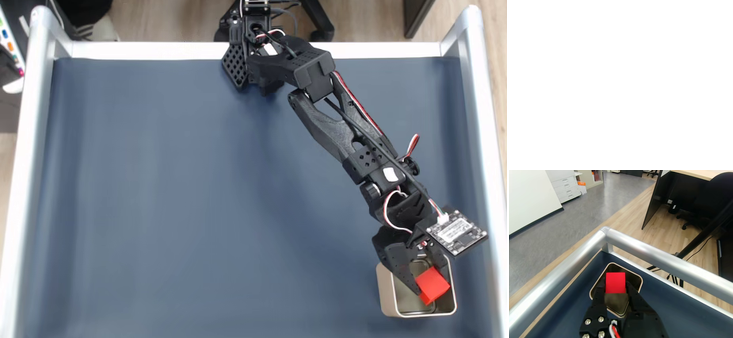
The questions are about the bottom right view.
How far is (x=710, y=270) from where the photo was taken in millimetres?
968
